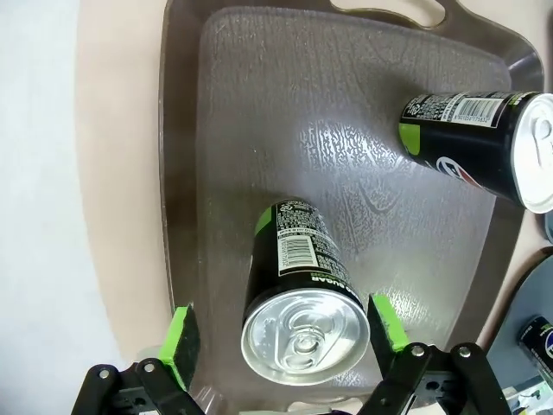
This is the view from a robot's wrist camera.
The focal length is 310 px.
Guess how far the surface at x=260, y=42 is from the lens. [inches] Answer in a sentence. The range from the camera to the surface at x=260, y=42 is 7.3 inches.
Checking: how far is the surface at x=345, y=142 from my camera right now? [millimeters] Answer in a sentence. The surface at x=345, y=142 appears at a camera distance of 209 millimeters.
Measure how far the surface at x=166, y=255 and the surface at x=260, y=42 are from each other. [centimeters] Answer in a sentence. Taking depth into account, the surface at x=166, y=255 and the surface at x=260, y=42 are 15.8 centimeters apart.
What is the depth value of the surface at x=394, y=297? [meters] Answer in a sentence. The surface at x=394, y=297 has a depth from the camera of 0.255 meters.
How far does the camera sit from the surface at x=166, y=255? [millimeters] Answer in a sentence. The surface at x=166, y=255 has a depth from the camera of 209 millimeters.
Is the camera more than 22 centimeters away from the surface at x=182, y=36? No.
